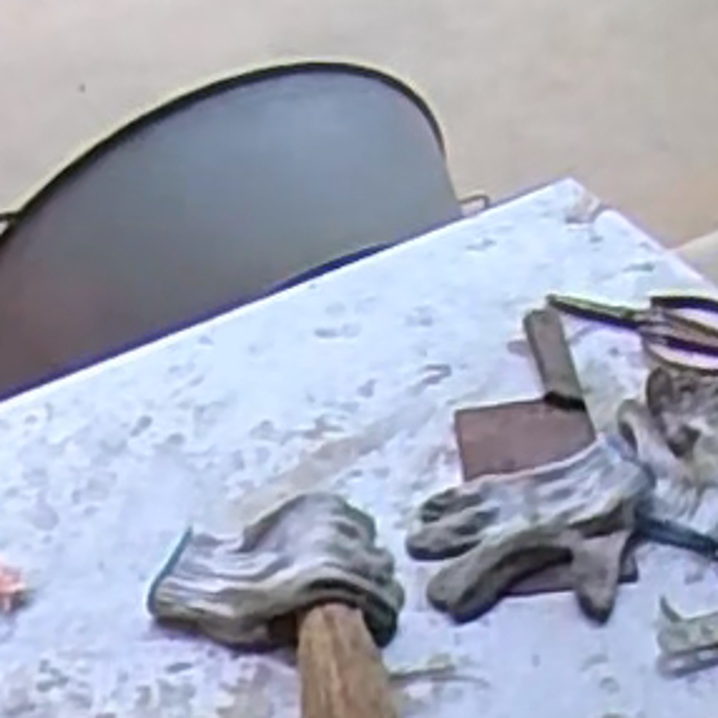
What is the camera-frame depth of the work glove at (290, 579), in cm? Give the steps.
Opposite edges: (147, 597), (404, 590)
Real size across the view ≈ 19.6 cm
Size in the image = √((404 − 147)² + (597 − 590)²) = 257 px
Focal length ≈ 1480 px
Distance = focal length × real size / size in the image = 1480 × 19.6 / 257 = 112.9 cm
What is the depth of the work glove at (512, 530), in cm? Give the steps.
Opposite edges: (407, 534), (634, 533)
Real size across the view ≈ 18.2 cm
Size in the image = √((634 − 407)² + (534 − 533)²) = 227 px
Distance = focal length × real size / size in the image = 1480 × 18.2 / 227 = 118.7 cm
